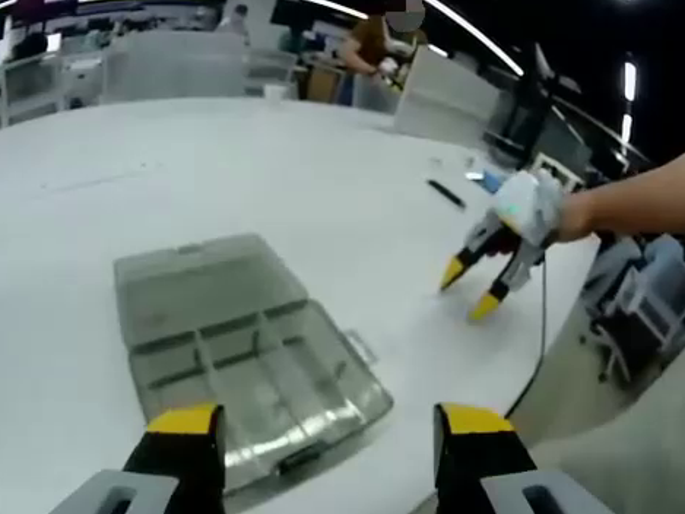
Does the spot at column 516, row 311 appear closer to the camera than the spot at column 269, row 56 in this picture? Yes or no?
Yes

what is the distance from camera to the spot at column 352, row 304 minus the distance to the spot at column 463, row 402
The spot at column 352, row 304 sits 6.6 centimetres further back.

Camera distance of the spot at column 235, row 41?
Estimated at 91.8 centimetres.

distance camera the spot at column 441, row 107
116.6 centimetres.

